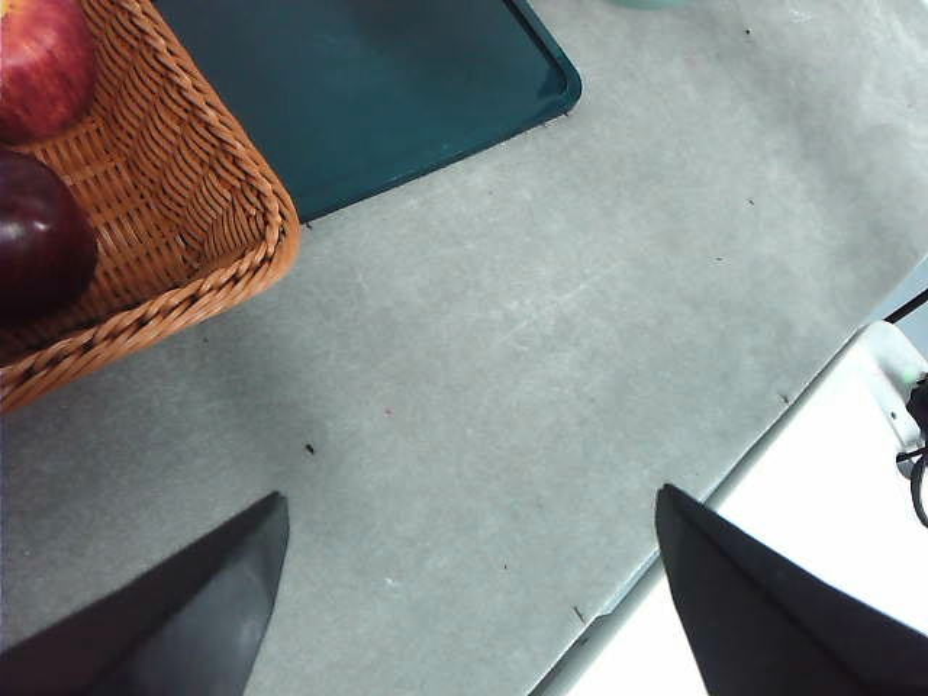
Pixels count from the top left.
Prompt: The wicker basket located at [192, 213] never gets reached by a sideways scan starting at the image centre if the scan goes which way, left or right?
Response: right

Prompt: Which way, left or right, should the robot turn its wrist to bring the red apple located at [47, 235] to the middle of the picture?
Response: left

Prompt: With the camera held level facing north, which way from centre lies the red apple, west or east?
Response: west

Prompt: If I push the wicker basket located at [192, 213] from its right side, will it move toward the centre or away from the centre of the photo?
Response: away from the centre

